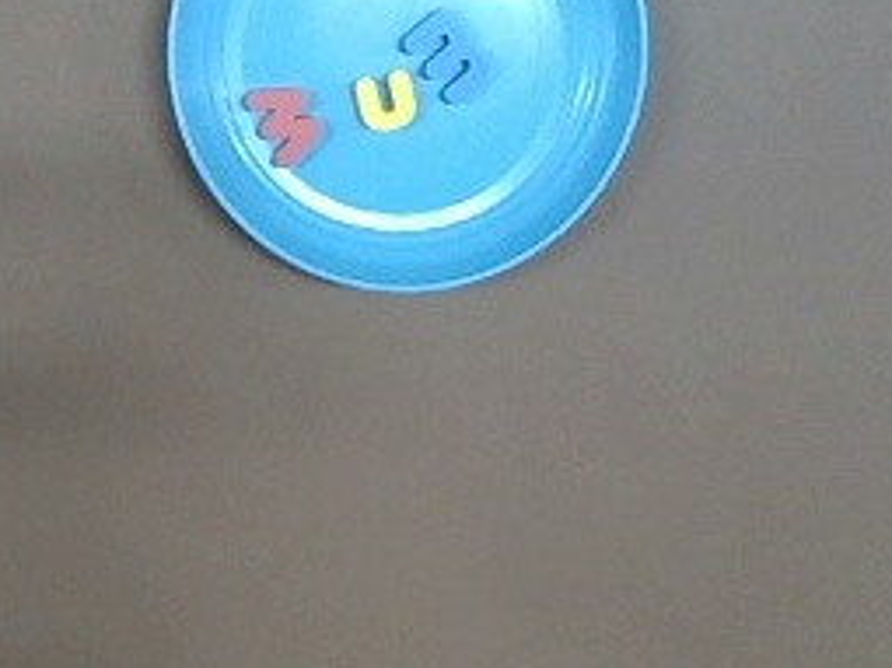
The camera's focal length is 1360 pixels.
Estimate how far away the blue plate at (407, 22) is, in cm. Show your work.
True span ≈ 19.7 cm
Edges: (169, 50), (645, 50)
Span in the image = 645 − 169 = 476 px
Distance from the camera = focal length × true span / span in the image = 1360 × 19.7 / 476 = 56.3 cm
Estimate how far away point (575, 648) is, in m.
0.635
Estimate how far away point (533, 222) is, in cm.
57.8
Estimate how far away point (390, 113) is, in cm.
57.8
